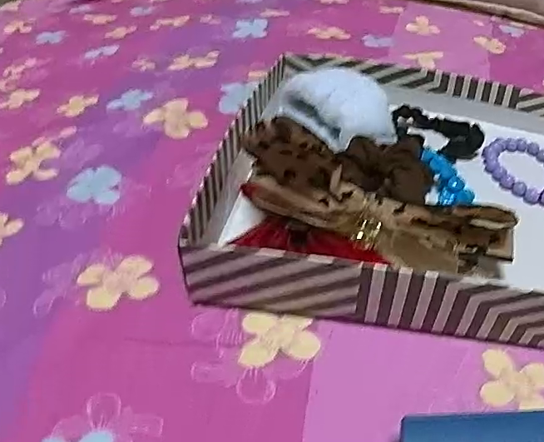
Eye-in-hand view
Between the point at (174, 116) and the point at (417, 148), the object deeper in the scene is the point at (174, 116).
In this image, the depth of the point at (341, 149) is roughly 31 cm.
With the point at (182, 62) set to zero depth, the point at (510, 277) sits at -24 cm.
